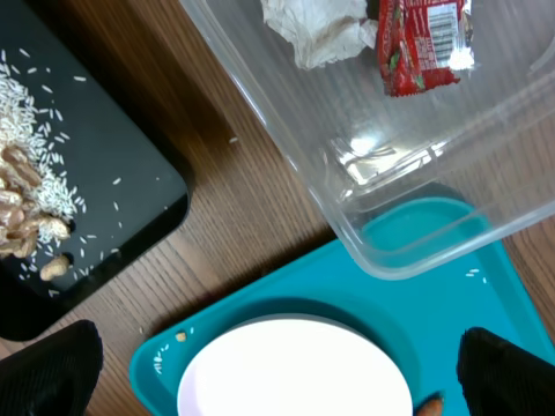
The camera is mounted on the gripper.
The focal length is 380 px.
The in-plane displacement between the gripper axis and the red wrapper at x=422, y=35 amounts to 8 centimeters right and 7 centimeters up.
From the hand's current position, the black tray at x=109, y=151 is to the left.
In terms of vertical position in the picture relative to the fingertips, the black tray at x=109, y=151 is further up.
